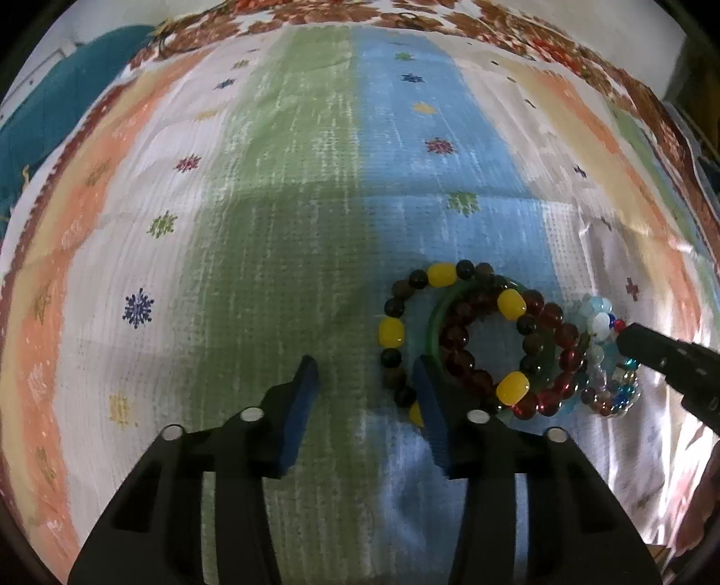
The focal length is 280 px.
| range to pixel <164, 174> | 15.2 centimeters. |
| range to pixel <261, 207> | 14.5 centimeters. |
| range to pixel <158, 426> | 9.4 centimeters. |
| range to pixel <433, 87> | 20.4 centimeters. |
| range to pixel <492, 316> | 13.1 centimeters. |
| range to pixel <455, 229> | 14.5 centimeters. |
